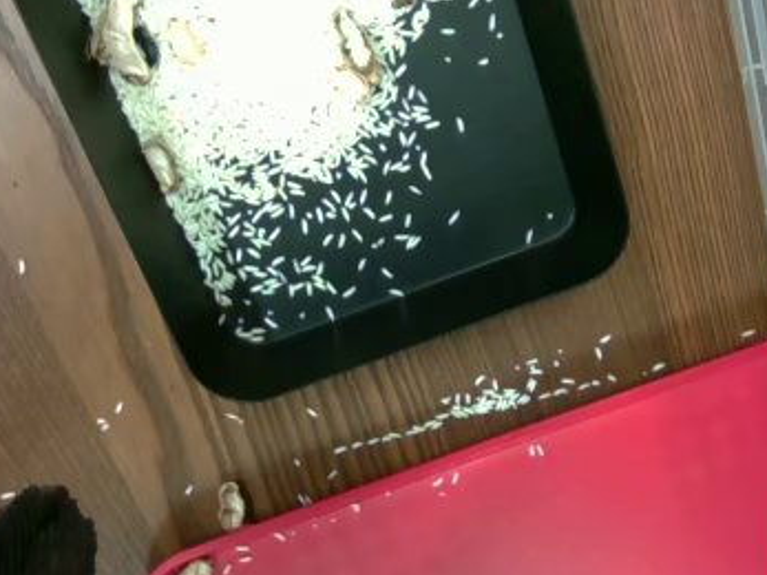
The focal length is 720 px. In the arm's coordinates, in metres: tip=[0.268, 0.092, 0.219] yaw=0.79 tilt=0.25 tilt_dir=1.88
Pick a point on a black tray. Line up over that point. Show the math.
Black tray: pixel (524, 171)
Spot straight below the gripper: (372, 226)
Offset right in the picture ≈ 0.068 m
Offset up in the picture ≈ 0.024 m
Picture right, in the arm's axes = (cos(yaw), sin(yaw)) = (cos(0.79), sin(0.79)) = (0.704, 0.710)
Picture up, in the arm's axes = (-sin(yaw), cos(yaw)) = (-0.710, 0.704)
Move = offset right · picture right + offset up · picture up = 0.068 · (0.704, 0.710) + 0.024 · (-0.710, 0.704) = (0.031, 0.065) m
New position = tip + move = (0.268, 0.092) + (0.031, 0.065) = (0.299, 0.157) m
Length of the move = √(0.031² + 0.065²) = 0.072 m
Lined up to begin with (within 0.02 m)? 0.072 ≥ 0.02, so no
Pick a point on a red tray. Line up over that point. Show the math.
Red tray: pixel (562, 547)
Spot straight below the gripper: (372, 226)
Offset right in the picture ≈ 0.097 m
Offset up in the picture ≈ -0.172 m
Picture right, in the arm's axes = (cos(yaw), sin(yaw)) = (cos(0.79), sin(0.79)) = (0.704, 0.710)
Picture up, in the arm's axes = (-sin(yaw), cos(yaw)) = (-0.710, 0.704)
Move = offset right · picture right + offset up · picture up = 0.097 · (0.704, 0.710) + (-0.172) · (-0.710, 0.704) = (0.190, -0.052) m
New position = tip + move = (0.268, 0.092) + (0.190, -0.052) = (0.458, 0.040) m
Length of the move = √(0.190² + (-0.052)²) = 0.197 m
Lined up to begin with (within 0.02 m)? 0.197 ≥ 0.02, so no
